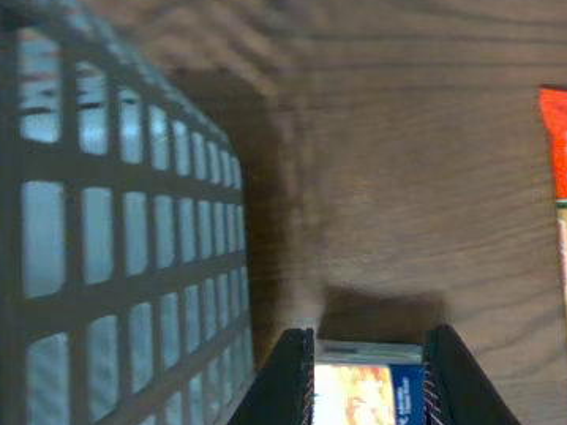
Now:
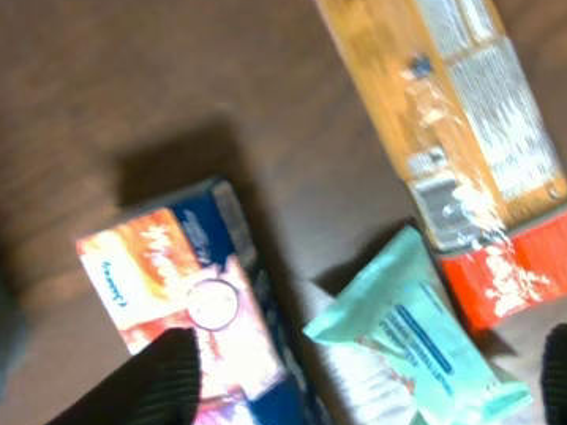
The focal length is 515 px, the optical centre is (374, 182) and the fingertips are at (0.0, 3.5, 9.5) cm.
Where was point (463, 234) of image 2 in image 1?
out of view
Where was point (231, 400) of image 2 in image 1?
out of view
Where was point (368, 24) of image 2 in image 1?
out of view
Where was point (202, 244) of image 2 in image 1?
[407, 414]
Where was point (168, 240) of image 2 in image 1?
[378, 398]
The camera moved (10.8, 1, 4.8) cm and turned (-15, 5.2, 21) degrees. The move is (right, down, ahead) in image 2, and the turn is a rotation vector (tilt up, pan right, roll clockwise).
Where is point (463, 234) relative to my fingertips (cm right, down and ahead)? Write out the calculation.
Match in image 1: out of view, so can't triangulate
Depth by eye ~ 28.9 cm
Right of the camera = (x - centre x) * depth / focal length = (463 - 374) * 28.9 / 515 = 5.0 cm
Down from the camera = (y - centre y) * depth / focal length = (234 - 182) * 28.9 / 515 = 2.9 cm
Offset = (right, down, depth) - fingertips = (5.0, 2.9, 28.9) - (0.0, 3.5, 9.5) = (5.0, -0.6, 19.4) cm
Between the fingers? no
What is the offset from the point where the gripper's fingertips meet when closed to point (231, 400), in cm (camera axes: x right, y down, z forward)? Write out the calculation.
Match in image 1: out of view, so can't triangulate
Depth by eye ~ 27.0 cm
Right of the camera = (x - centre x) * depth / focal length = (231 - 374) * 27.0 / 515 = -7.5 cm
Down from the camera = (y - centre y) * depth / focal length = (400 - 182) * 27.0 / 515 = 11.4 cm
Offset = (right, down, depth) - fingertips = (-7.5, 11.4, 27.0) - (0.0, 3.5, 9.5) = (-7.5, 7.9, 17.5) cm
Between the fingers? no
